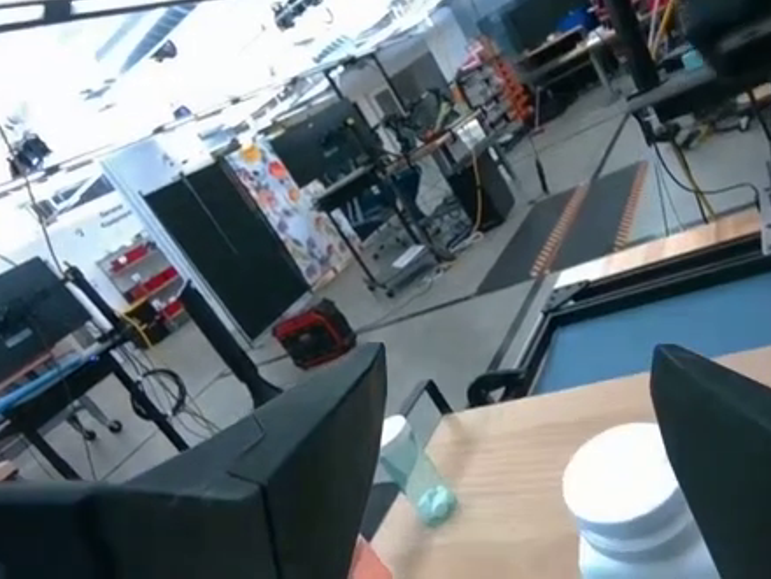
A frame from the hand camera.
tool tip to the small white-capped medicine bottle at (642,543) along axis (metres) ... 0.05
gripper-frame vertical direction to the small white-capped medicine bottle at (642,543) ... down
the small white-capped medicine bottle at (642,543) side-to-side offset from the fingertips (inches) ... 2 right
